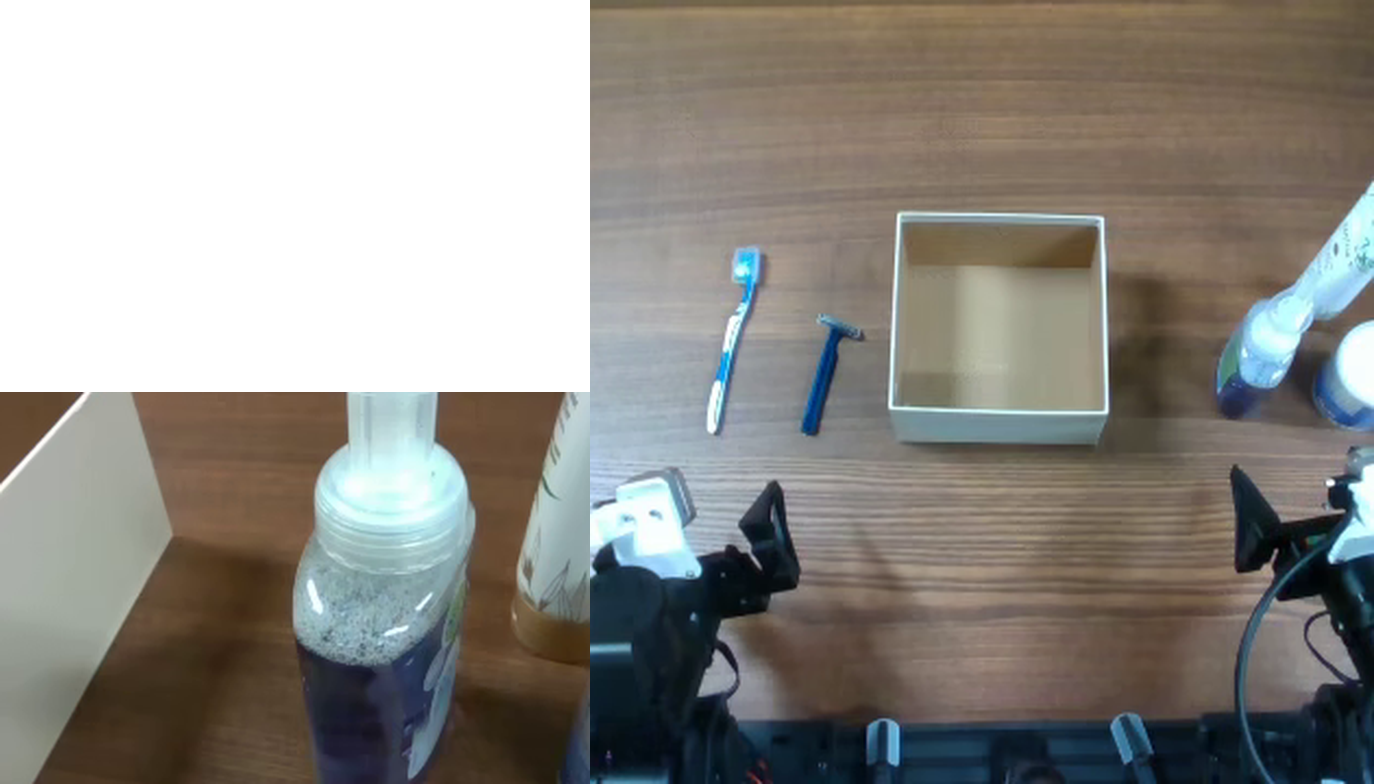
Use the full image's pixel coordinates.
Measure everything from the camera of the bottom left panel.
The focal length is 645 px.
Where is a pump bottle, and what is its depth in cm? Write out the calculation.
Location: (386, 624)
Endpoints: (313, 532), (470, 555)
Apparent size = sqrt((470 - 313)^2 + (555 - 532)^2) = 159 px
Real size ≈ 4.4 cm
Depth = focal length * real size / apparent size = 645 * 4.4 / 159 = 17.8 cm
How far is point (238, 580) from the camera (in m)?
0.337
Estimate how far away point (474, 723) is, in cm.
26.7
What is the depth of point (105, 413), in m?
0.284
